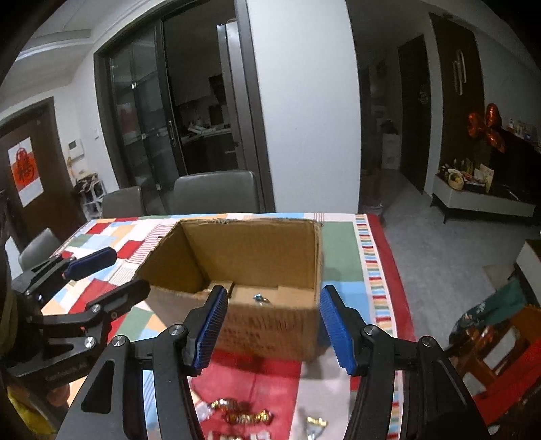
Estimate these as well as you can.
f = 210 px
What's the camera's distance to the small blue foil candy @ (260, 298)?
0.35 metres
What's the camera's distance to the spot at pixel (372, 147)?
2.90 metres
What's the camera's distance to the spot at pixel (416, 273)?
1.22 metres
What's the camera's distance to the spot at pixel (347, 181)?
1.30 metres
